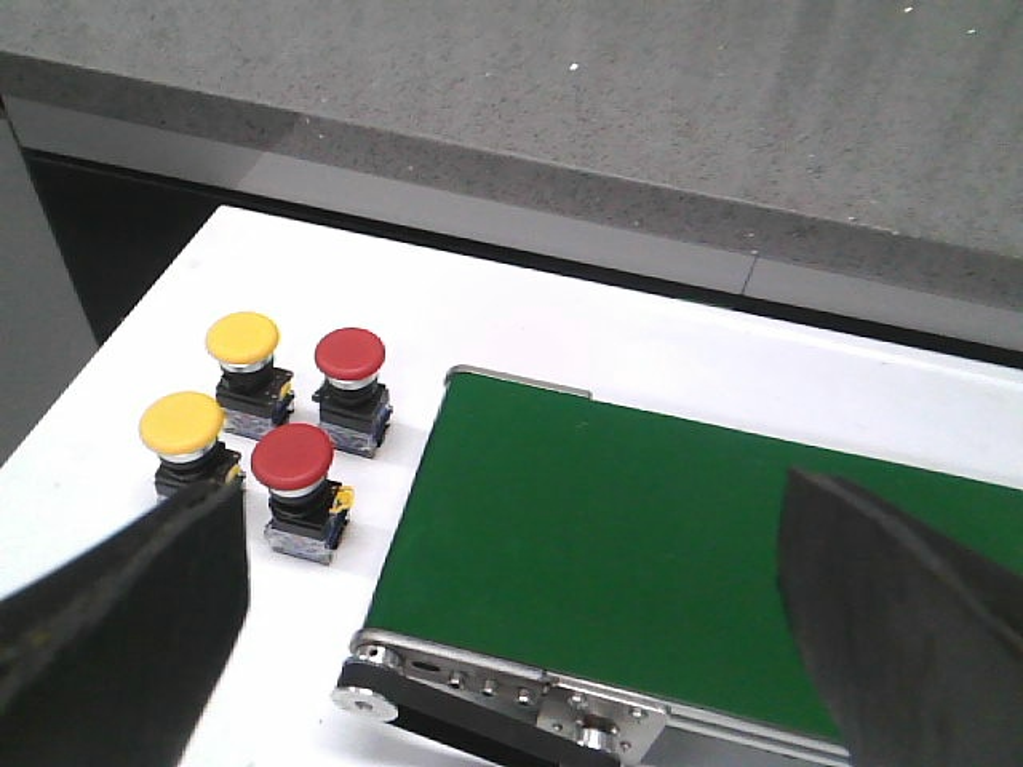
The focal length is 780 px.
Please say whether the red button at (293, 456) is narrow enough for gripper fingers that open to 2 cm.
nope
Could you work out how the red button at (293, 456) must move to reach the yellow mushroom-head push button at (253, 390), in terms of the camera's left/right, up/down and forward/back? In cm, please. A rough figure will do.
4 cm to the left; 3 cm up; 7 cm forward
